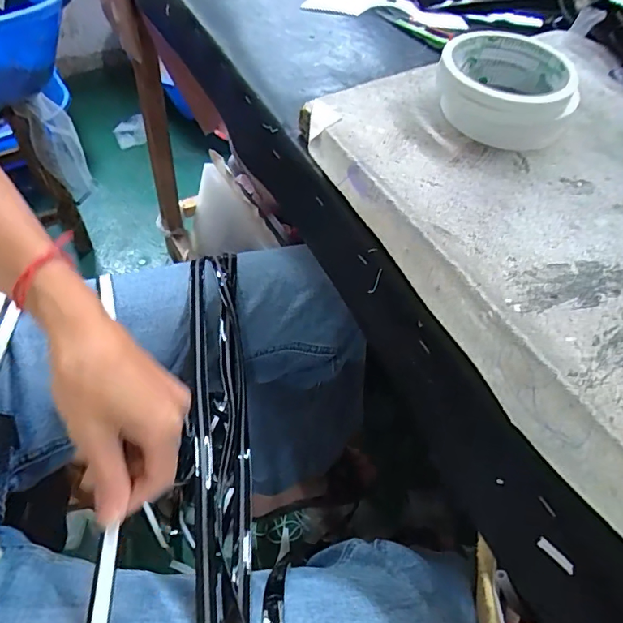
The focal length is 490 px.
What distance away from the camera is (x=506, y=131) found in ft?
1.076

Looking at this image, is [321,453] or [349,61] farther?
[321,453]

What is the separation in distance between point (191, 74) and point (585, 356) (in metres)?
0.468

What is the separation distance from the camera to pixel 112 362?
27.1cm

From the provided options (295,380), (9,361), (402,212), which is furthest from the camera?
(295,380)

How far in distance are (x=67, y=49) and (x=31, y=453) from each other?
175.8 centimetres

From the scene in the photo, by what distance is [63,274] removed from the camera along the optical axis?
0.282 meters

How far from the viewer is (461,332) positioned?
26.6cm

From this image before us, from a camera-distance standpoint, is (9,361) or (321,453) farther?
(321,453)

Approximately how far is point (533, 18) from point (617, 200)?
0.330 m

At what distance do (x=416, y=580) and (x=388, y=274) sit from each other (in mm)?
195

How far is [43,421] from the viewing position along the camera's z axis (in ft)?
1.212

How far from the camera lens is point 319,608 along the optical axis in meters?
0.288

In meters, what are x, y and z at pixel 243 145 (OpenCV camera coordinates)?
(-0.060, -0.148, 0.435)

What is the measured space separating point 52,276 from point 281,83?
0.268 meters

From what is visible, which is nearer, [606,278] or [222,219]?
[606,278]

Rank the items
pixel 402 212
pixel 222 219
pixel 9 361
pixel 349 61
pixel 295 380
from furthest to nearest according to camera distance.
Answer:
pixel 222 219, pixel 295 380, pixel 349 61, pixel 9 361, pixel 402 212

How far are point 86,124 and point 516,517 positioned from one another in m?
1.599

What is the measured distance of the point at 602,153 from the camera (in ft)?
1.121

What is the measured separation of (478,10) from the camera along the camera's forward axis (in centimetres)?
51.6

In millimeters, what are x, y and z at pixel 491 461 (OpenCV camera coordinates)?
(97, 81, 264)

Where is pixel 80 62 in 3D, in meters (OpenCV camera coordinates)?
(-0.807, -0.873, 1.711)

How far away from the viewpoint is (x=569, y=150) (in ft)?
1.126
